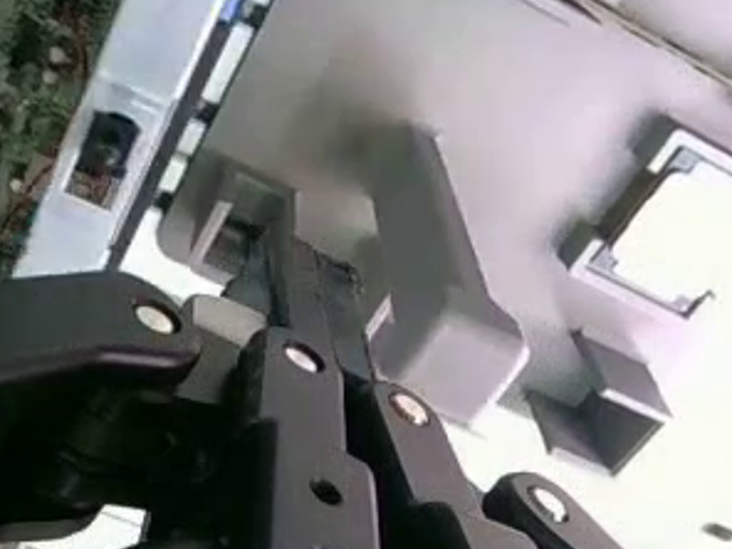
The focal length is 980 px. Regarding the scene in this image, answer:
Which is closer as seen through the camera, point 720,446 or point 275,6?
point 275,6

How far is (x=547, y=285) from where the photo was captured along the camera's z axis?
403 mm

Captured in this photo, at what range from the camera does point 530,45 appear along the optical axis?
0.356 m

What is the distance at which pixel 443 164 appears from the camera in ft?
1.126

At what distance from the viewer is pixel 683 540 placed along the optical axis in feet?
1.586

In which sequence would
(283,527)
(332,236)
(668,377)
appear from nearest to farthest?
(283,527), (332,236), (668,377)

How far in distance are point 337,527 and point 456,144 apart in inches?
11.60

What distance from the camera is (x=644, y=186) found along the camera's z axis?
0.377m

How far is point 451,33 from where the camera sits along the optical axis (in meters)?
0.352

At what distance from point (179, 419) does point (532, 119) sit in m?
0.284

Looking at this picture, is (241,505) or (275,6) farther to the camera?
(275,6)

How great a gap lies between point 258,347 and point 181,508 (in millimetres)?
22

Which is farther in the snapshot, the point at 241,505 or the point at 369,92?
the point at 369,92

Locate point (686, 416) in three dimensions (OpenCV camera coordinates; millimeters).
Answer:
(139, 63, 449)

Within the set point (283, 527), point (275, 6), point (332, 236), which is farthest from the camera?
point (332, 236)

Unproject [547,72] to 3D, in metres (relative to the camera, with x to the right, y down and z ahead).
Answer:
(0.062, -0.070, 0.361)

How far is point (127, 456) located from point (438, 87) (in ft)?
0.901

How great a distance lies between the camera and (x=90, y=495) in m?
0.104

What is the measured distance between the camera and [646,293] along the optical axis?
0.394 m

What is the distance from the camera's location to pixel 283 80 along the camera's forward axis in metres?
0.354

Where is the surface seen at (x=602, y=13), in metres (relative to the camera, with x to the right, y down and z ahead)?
(0.077, -0.086, 0.345)

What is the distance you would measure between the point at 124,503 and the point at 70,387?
0.018 metres

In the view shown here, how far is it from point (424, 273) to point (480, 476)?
200 millimetres
